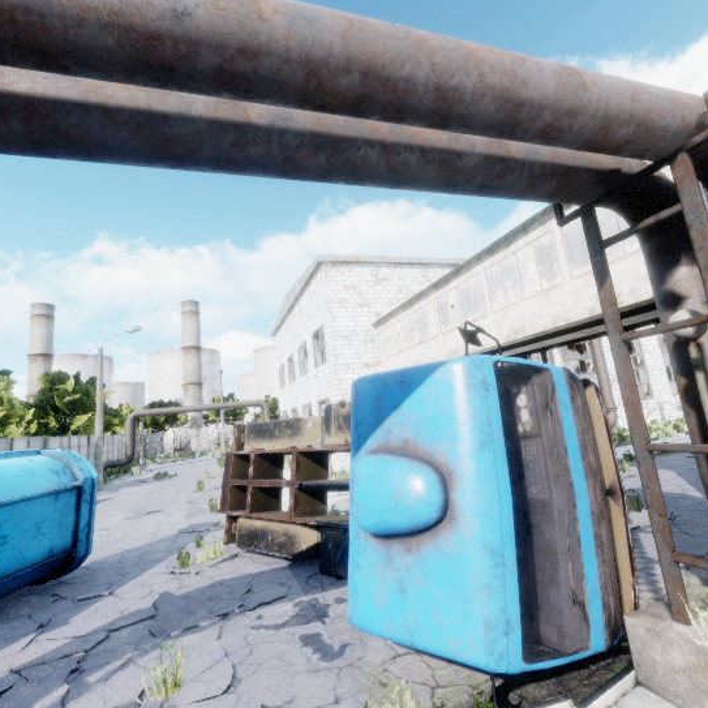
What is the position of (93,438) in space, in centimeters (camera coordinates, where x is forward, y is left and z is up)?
(4315, 2639, -848)

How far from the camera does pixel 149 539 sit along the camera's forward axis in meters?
12.3

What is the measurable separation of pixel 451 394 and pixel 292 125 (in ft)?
9.53

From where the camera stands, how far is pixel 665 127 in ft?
11.1

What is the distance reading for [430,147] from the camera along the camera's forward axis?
11.7 feet

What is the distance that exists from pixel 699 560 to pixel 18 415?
124 ft

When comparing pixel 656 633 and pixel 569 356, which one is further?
pixel 569 356

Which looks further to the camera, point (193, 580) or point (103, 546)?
point (103, 546)

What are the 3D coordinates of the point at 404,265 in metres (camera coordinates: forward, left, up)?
(23.72, -2.95, 5.15)

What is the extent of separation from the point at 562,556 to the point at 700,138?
408 cm

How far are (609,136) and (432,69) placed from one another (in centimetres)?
175

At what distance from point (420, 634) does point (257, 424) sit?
22.9 feet

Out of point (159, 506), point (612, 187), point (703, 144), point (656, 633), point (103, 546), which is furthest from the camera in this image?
point (159, 506)

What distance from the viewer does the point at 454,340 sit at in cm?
1538

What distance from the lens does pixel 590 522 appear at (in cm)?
452

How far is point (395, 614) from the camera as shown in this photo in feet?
13.9

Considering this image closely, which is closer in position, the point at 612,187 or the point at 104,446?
the point at 612,187

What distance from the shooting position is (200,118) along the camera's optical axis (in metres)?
2.94

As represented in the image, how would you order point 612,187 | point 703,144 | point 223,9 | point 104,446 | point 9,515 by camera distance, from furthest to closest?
point 104,446 > point 9,515 > point 612,187 > point 703,144 > point 223,9

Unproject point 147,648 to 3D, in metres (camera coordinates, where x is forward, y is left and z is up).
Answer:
(5.96, 2.81, -4.01)

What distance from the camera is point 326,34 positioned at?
2.38 m

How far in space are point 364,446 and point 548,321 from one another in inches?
322

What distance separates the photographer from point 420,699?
4.29 metres
